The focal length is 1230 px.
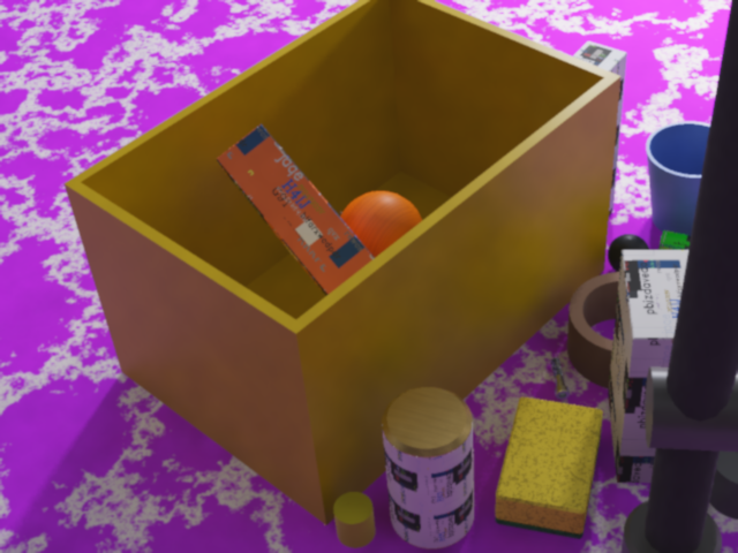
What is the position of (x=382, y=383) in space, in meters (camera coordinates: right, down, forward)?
(0.010, 0.082, 0.944)

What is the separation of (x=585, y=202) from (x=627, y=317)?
193mm

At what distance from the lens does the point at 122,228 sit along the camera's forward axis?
3.061 ft

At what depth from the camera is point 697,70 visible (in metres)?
1.394

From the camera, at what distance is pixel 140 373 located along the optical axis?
1.084 metres

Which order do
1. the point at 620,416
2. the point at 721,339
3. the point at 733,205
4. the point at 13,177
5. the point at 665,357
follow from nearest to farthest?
the point at 733,205 < the point at 721,339 < the point at 665,357 < the point at 620,416 < the point at 13,177

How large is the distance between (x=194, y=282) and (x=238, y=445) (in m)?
0.180

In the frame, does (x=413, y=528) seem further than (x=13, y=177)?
No

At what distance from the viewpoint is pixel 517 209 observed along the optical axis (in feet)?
3.229

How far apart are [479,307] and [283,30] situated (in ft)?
2.087

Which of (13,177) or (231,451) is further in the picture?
(13,177)

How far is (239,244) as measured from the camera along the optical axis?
45.14 inches

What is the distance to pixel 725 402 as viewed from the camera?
781mm

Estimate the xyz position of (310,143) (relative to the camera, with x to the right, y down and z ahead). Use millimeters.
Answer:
(-55, -126, 1160)

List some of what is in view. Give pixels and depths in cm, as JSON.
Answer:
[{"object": "can", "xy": [429, 467], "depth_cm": 88.0}, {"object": "box", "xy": [294, 210], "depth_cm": 99.1}, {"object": "sponge", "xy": [549, 468], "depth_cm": 95.9}, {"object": "cylinder", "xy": [354, 520], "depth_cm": 94.1}]

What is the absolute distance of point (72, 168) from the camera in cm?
134.2

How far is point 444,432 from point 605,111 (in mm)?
322

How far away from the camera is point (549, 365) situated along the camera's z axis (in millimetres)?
1085
